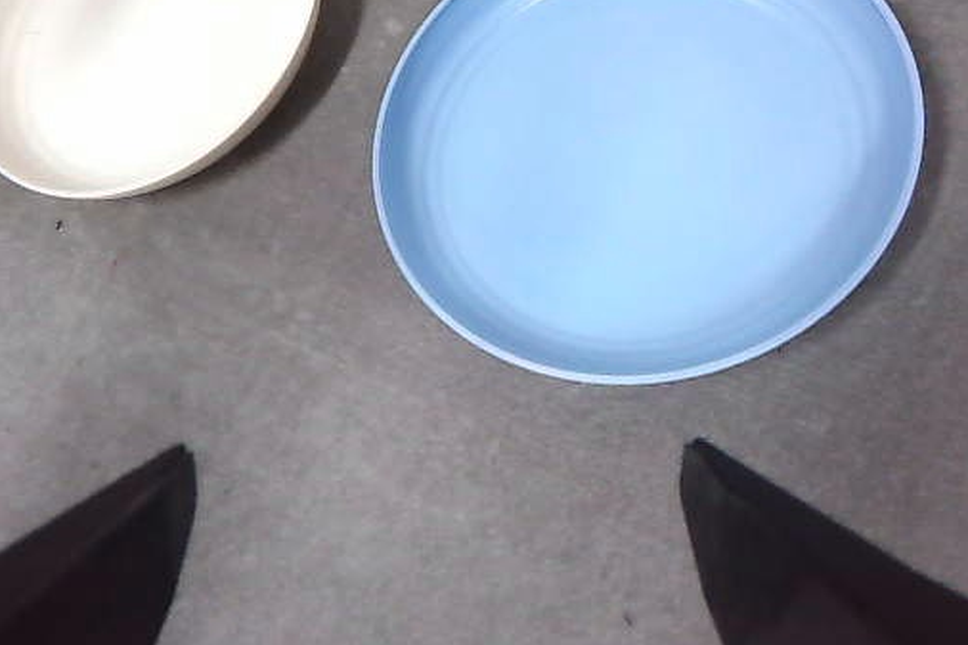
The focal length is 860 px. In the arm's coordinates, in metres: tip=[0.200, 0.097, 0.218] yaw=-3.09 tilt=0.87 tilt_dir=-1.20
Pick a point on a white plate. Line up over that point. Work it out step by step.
White plate: at (140, 31)
Going straight down, the gripper lands at: (637, 587)
Error right in the picture ≈ -0.220 m
Error up in the picture ≈ 0.266 m
Picture right, in the arm's axes = (cos(yaw), sin(yaw)) = (cos(-3.09), sin(-3.09)) = (-0.999, -0.052)
Picture up, in the arm's axes = (-sin(yaw), cos(yaw)) = (0.052, -0.999)
Move = error right × picture right + error up × picture up = -0.220 × (-0.999, -0.052) + 0.266 × (0.052, -0.999) = (0.234, -0.254) m
Goal = tip + move = (0.200, 0.097) + (0.234, -0.254) = (0.434, -0.157) m
Length of the move = √(0.234² + (-0.254)²) = 0.345 m
Lined up to begin with (within 0.02 m)? 0.345 ≥ 0.02, so no
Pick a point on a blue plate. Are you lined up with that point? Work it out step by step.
Blue plate: at (649, 131)
Going straight down, the gripper lands at: (637, 587)
Error right in the picture ≈ 0.022 m
Error up in the picture ≈ 0.169 m
Picture right, in the arm's axes = (cos(yaw), sin(yaw)) = (cos(-3.09), sin(-3.09)) = (-0.999, -0.052)
Picture up, in the arm's axes = (-sin(yaw), cos(yaw)) = (0.052, -0.999)
Move = error right × picture right + error up × picture up = 0.022 × (-0.999, -0.052) + 0.169 × (0.052, -0.999) = (-0.013, -0.170) m
Goal = tip + move = (0.200, 0.097) + (-0.013, -0.170) = (0.187, -0.073) m
Length of the move = √((-0.013)² + (-0.170)²) = 0.170 m
Lined up (within 0.02 m)? 0.170 ≥ 0.02, so no
